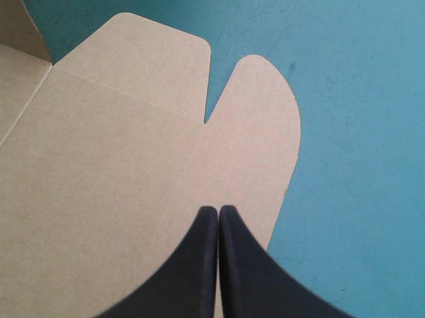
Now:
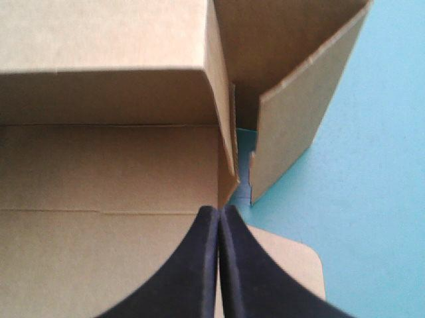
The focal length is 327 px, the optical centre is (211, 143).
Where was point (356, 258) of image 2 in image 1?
[350, 198]
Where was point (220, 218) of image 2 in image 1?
on the gripper
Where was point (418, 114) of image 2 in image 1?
out of view
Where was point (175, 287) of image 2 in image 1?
on the gripper
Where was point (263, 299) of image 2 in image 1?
on the gripper
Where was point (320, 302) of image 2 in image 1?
on the gripper
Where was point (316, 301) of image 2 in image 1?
on the gripper
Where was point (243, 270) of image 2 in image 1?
on the gripper
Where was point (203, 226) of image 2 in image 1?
on the gripper
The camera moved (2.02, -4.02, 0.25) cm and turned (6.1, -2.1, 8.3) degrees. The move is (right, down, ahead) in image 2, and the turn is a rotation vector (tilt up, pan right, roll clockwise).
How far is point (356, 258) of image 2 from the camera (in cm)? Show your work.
Same point in image 1: (350, 198)
Lens distortion: small
Corrected for the turn = (350, 198) rotated by (-6.1, 2.1, -8.3) degrees = (377, 213)
Disparity in y = 213 − 258 = -45 px
Pixels from centre = 213 − 143 = 70 px
Depth = (focal length × move down − pixels from centre × move ahead) ÷ disparity = (327 × (-4.02) − 70 × 0.25) ÷ (-45) = (-1314.54 − 17.5) ÷ (-45) = -1332.04 ÷ (-45) = 29.6 cm
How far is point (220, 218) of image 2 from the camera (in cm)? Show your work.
Same point in image 1: it moves with the camera, so can't triangulate
Estimated depth ≈ 10.7 cm
